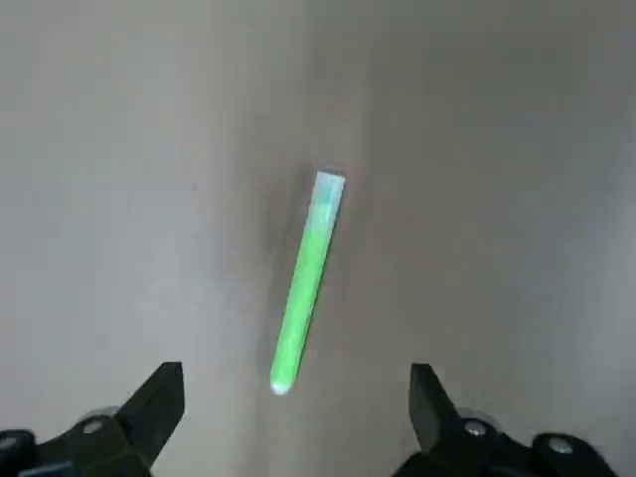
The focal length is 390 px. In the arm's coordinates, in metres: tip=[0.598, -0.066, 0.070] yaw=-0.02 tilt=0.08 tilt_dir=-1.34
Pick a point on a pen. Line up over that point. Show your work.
Pen: pixel (304, 282)
Spot straight below the gripper: (304, 310)
Gap right in the image: about 0.001 m
Gap up in the image: about 0.016 m
Image right, in the arm's axes = (cos(yaw), sin(yaw)) = (cos(-0.02), sin(-0.02)) = (1.000, -0.020)
Image up, in the arm's axes = (-sin(yaw), cos(yaw)) = (0.020, 1.000)
Move = gap right * image right + gap up * image up = 0.001 * (1.000, -0.020) + 0.016 * (0.020, 1.000) = (0.001, 0.016) m
Goal = tip + move = (0.598, -0.066) + (0.001, 0.016) = (0.599, -0.050) m
Distance to move = sqrt(0.001^2 + 0.016^2) = 0.016 m
Lined up before moving (within 0.02 m)? 0.016 < 0.02, so yes
